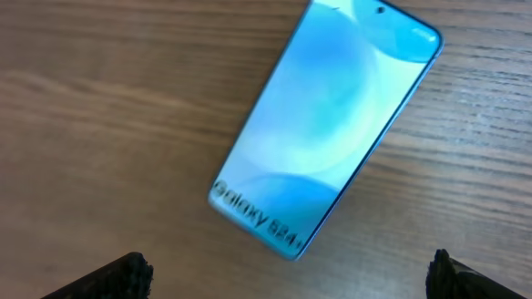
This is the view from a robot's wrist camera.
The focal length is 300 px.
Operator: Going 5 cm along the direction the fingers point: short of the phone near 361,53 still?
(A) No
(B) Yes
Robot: (B)
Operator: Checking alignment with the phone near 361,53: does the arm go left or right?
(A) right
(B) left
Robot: (A)
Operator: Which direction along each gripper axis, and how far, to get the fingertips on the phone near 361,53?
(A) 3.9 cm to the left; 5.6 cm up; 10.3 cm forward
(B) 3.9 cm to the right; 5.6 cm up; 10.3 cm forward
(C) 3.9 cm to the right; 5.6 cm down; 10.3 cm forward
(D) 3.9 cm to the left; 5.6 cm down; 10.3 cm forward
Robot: (B)
